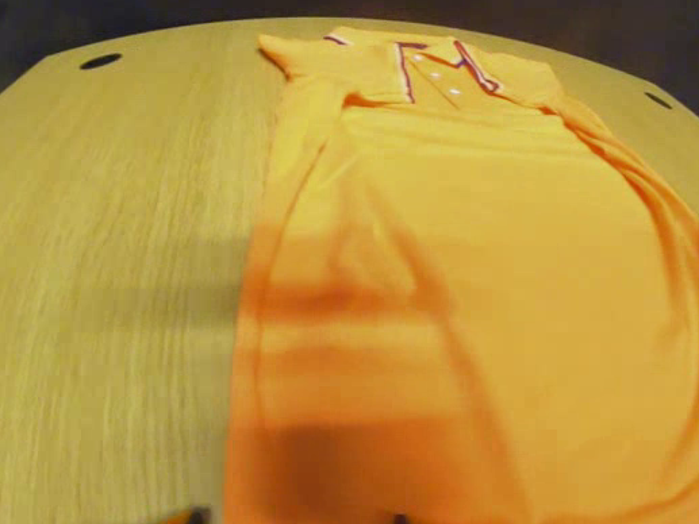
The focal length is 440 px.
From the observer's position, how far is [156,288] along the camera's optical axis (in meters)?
0.18

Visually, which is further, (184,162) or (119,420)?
(184,162)

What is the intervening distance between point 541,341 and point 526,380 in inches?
0.98

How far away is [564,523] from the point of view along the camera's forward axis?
0.12m

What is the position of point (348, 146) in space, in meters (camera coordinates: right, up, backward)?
(0.001, 0.085, -0.271)

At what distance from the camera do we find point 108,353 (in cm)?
15.6

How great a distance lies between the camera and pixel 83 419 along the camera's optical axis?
0.438 ft

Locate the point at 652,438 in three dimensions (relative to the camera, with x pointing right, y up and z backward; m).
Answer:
(0.145, -0.080, -0.149)

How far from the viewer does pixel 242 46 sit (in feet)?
1.46

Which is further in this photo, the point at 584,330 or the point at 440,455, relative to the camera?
the point at 584,330

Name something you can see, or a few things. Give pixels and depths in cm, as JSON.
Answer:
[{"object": "worktop", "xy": [26, 318], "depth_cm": 16.5}, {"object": "orange polo shirt", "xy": [486, 301], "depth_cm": 19.2}]

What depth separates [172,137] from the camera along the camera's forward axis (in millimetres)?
280

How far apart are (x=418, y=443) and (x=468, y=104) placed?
0.32 metres

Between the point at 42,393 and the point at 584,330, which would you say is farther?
the point at 584,330

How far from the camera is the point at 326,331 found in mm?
173

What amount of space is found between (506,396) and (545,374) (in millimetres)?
24

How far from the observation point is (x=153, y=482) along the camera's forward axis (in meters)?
0.12

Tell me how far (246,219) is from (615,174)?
0.28 m
